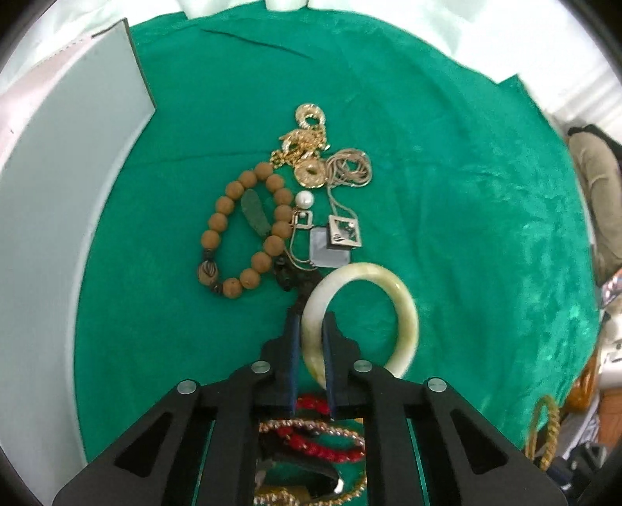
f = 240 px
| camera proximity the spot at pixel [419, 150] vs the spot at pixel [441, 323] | the spot at pixel [441, 323] |
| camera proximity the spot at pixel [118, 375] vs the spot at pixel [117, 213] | the spot at pixel [118, 375] |
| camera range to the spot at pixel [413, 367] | 14.9 cm |
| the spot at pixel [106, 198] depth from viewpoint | 13.0 cm |
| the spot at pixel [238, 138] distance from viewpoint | 16.3 cm |
